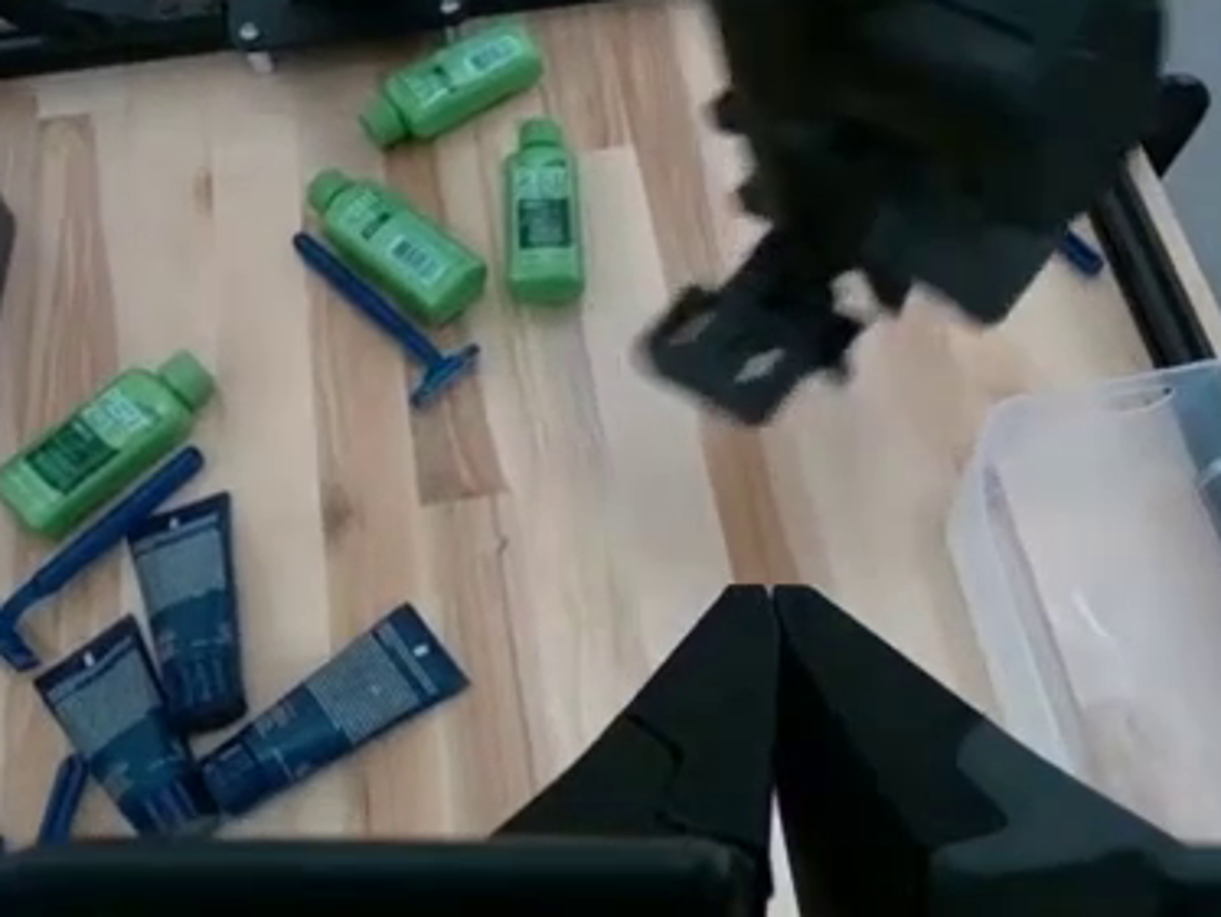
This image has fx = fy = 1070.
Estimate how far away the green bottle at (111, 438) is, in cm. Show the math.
Real size ≈ 9.8 cm
Edges: (15, 513), (204, 368)
Size in pixels = sqrt((204 - 15)^2 + (513 - 368)^2) = 238 px
Distance = focal length * real size / size in pixels = 1070 * 9.8 / 238 = 44.1 cm
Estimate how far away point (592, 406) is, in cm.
50.4
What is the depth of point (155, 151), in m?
0.556
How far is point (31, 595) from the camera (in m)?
0.447
